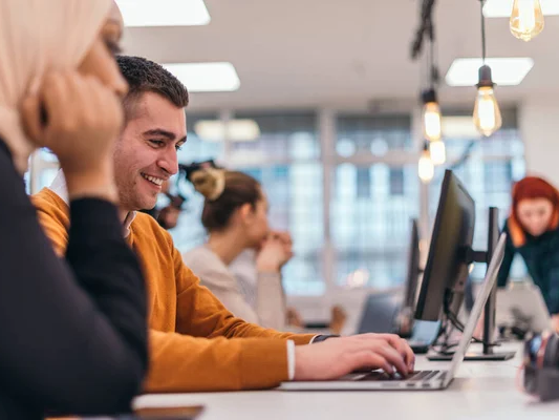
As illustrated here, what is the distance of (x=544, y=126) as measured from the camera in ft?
25.7

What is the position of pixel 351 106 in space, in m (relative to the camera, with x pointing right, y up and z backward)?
(0.80, 1.15, -7.98)

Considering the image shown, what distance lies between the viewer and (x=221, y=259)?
3.01 metres

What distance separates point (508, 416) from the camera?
848mm

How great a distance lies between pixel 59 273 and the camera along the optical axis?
0.59 meters

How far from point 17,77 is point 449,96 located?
7.42 m

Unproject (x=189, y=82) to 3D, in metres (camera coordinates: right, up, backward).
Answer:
(-0.86, 1.22, -6.88)

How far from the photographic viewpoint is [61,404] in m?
0.59

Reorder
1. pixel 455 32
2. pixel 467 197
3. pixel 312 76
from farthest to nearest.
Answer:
pixel 312 76 → pixel 455 32 → pixel 467 197

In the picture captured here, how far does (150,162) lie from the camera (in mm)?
1478

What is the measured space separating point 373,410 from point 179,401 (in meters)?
0.27

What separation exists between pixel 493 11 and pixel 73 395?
194 inches

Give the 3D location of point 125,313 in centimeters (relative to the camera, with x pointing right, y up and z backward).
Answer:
(-14, -9, -64)

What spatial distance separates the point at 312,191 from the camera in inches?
319

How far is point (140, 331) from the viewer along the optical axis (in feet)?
2.13

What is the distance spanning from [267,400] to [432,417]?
245 millimetres

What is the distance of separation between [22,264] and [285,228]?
749 centimetres

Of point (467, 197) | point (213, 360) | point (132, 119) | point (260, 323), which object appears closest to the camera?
point (213, 360)

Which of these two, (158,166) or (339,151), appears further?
(339,151)

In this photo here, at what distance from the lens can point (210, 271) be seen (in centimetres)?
264

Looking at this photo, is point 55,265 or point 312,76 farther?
point 312,76

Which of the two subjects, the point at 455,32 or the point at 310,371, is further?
the point at 455,32

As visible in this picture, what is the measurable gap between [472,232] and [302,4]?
3527 mm
